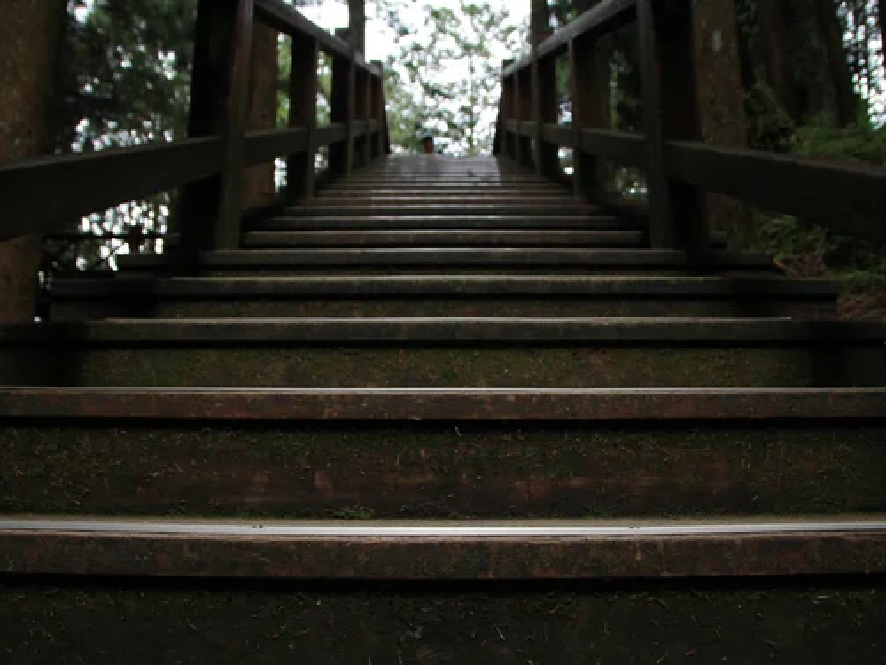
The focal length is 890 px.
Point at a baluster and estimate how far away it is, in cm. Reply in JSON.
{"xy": [587, 114], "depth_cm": 430.8}
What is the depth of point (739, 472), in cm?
172.8
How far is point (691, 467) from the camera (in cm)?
173.2
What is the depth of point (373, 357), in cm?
217.2
